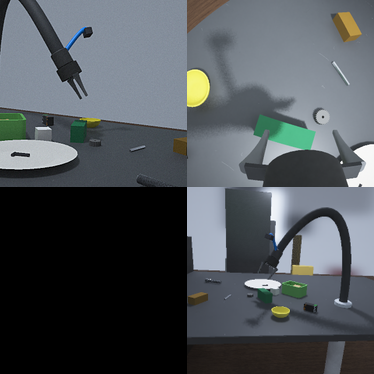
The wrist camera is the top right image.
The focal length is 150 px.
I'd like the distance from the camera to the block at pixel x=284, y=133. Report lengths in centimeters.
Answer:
27.0 centimeters
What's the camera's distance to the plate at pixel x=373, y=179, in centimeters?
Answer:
31.8 centimeters
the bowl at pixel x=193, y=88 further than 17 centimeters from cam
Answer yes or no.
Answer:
Yes
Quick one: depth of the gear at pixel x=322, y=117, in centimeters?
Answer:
33.5 centimeters
